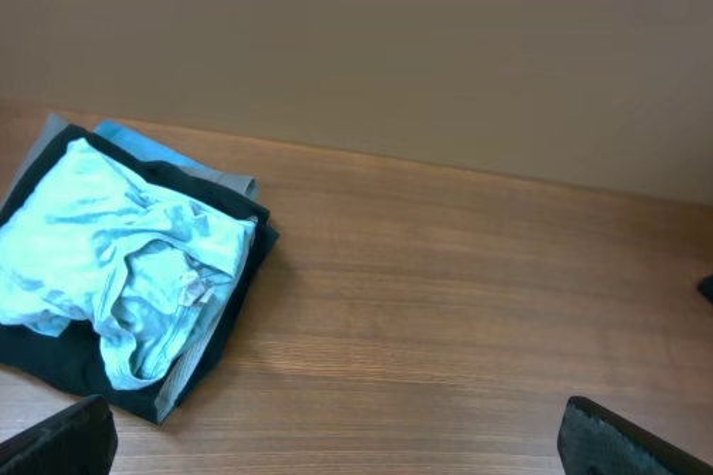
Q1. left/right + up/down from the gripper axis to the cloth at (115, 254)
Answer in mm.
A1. left: 198 / down: 103

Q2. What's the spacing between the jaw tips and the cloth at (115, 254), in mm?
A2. 367

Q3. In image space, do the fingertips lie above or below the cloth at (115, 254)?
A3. below

